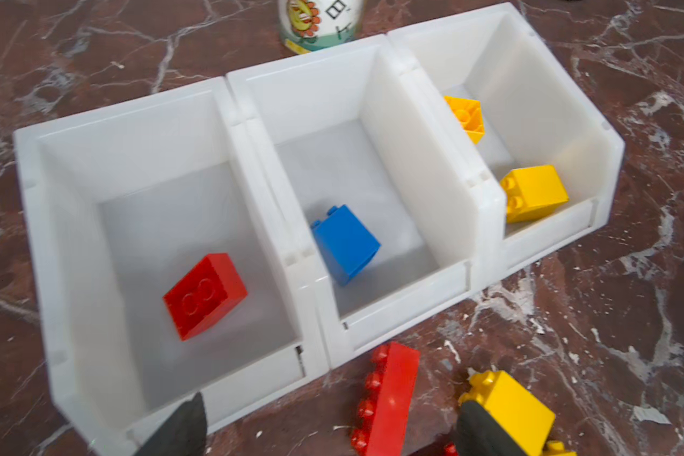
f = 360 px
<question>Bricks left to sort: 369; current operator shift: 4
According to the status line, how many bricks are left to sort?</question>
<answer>369 bricks</answer>
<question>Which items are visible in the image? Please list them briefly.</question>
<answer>White bins, toy bricks, a printed container, gripper tips, a marbled surface</answer>
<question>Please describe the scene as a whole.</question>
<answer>Three white open bins stand side by side on a dark reddish-brown surface with pale veins. The left bin holds a red brick, the middle bin a blue brick, and the right bin two yellow pieces. Additional red and yellow bricks lie in front of the bins, a printed cylindrical container stands behind them, and dark gripper tips are visible at the bottom edge.</answer>
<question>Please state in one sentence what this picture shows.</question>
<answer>The picture shows three joined white bins holding red, blue and yellow toy bricks, with further bricks lying on a marbled surface in front of them.</answer>
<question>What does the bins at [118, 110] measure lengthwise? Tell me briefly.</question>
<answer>Somewhere around 36.3 cm.</answer>
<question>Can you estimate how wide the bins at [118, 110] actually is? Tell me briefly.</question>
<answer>Approximately 18.4 cm.</answer>
